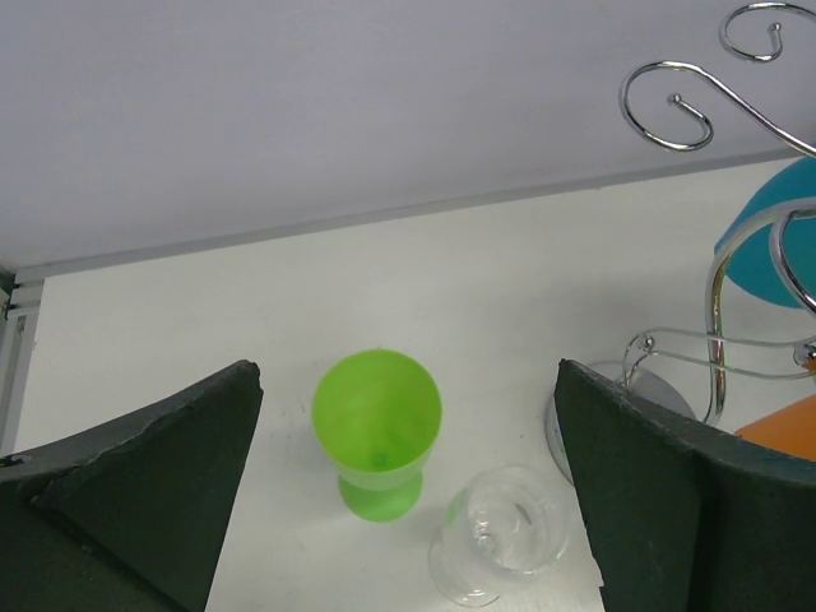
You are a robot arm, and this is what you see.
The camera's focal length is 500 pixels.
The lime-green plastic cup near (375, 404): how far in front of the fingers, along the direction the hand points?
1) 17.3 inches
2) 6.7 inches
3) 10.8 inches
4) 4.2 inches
4) 4.2 inches
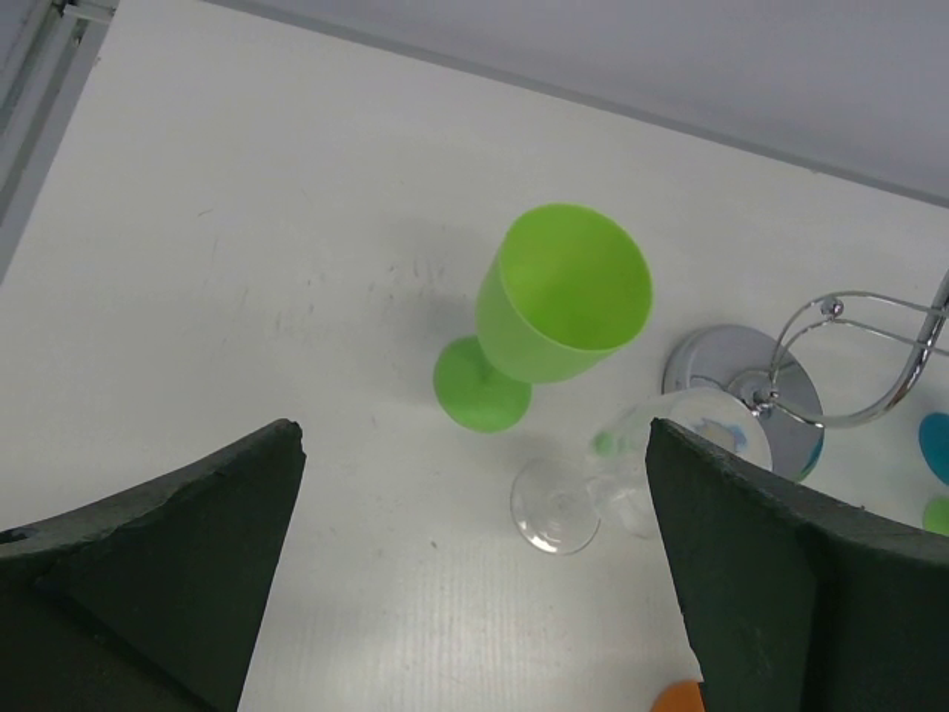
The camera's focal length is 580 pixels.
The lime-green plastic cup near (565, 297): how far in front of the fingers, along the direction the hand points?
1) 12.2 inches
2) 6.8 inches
2) 6.8 inches
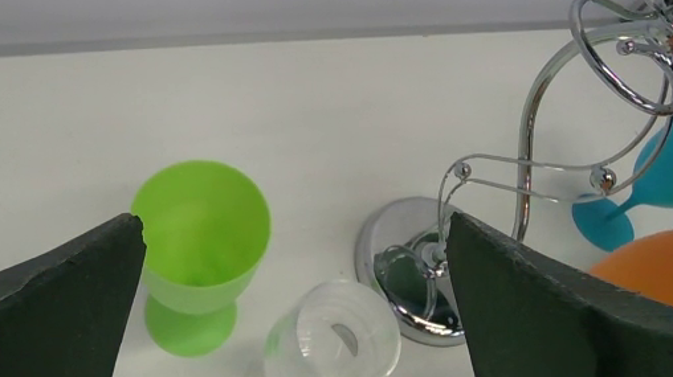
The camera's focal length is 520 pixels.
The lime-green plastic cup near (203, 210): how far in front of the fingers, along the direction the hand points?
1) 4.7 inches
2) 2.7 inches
1) 4.7 inches
